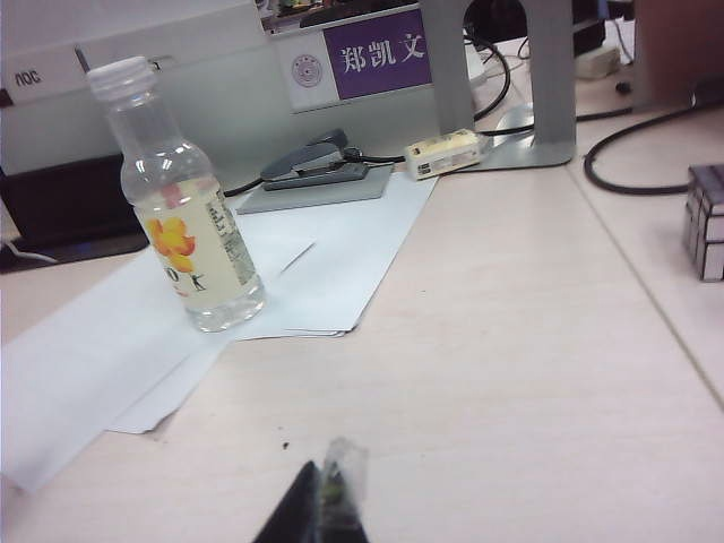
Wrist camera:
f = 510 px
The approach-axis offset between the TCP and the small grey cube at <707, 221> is 22 cm.
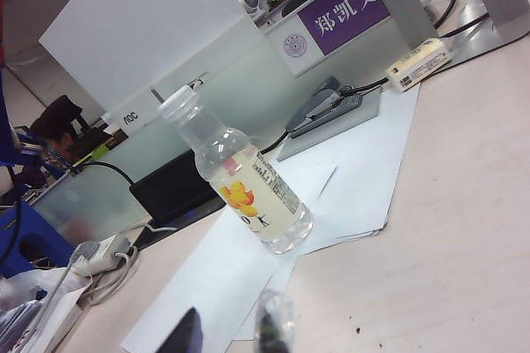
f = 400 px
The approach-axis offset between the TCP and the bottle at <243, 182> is 26 cm.
